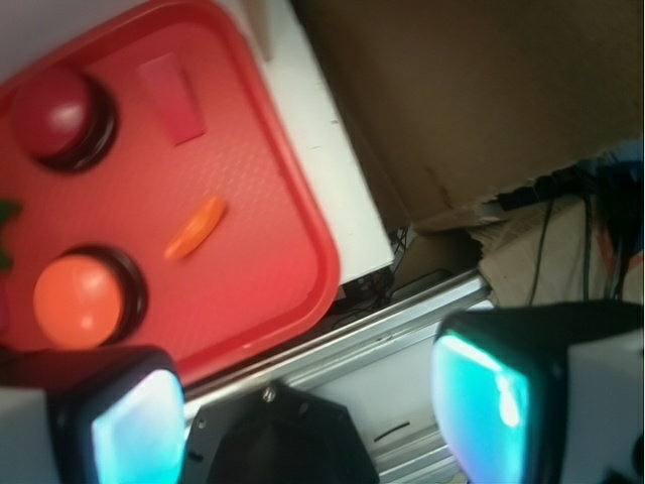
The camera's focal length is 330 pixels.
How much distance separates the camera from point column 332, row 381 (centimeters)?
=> Point column 332, row 381 sits about 28.3 cm away.
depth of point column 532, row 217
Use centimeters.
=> Maybe 28.5 cm.
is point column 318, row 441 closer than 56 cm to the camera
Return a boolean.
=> True
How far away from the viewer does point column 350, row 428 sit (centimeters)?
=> Looks like 24.7 cm.
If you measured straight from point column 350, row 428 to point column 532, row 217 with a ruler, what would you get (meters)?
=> I'd say 0.237 m.
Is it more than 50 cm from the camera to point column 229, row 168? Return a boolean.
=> False
